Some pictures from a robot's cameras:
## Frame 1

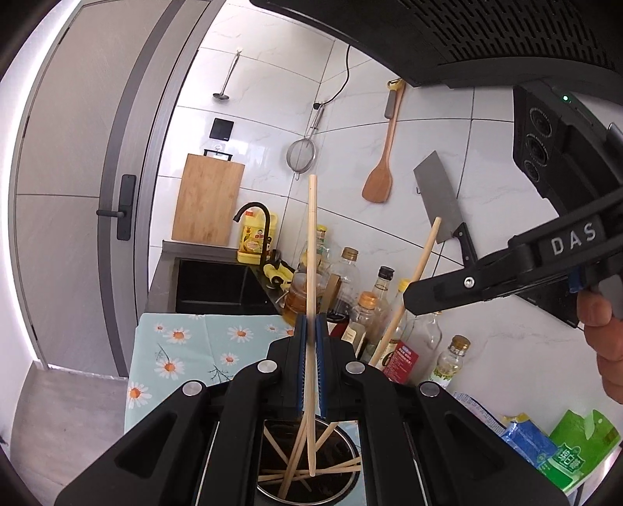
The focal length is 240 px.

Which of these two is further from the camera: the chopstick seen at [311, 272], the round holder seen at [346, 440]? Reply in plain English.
My answer is the round holder.
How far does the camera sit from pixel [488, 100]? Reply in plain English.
Its depth is about 30.5 centimetres.
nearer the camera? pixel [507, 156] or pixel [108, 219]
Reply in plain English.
Pixel [507, 156] is the nearer one.
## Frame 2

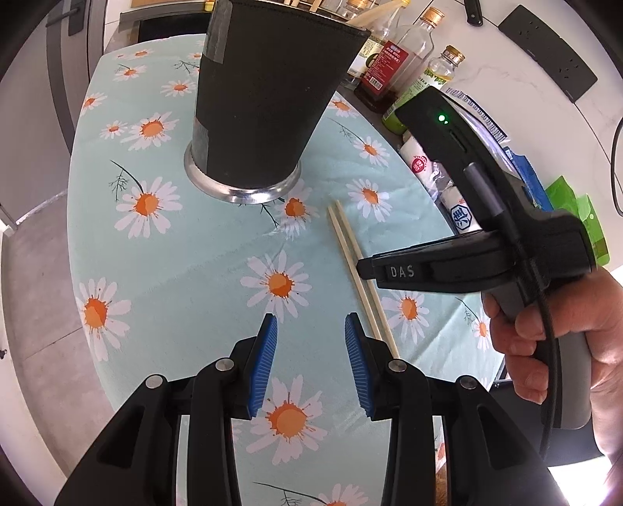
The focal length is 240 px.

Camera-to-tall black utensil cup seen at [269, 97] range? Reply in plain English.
Looks like 11.8 centimetres.
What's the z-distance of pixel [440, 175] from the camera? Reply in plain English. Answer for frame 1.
Depth: 41.2 centimetres.
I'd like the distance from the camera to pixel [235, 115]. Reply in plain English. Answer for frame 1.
82.9 centimetres, roughly.
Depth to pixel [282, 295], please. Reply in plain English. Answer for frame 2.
Somewhere near 18.2 centimetres.
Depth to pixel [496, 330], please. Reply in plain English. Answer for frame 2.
It's roughly 10.4 centimetres from the lens.
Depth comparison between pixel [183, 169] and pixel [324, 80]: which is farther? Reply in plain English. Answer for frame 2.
Pixel [183, 169] is the farther one.
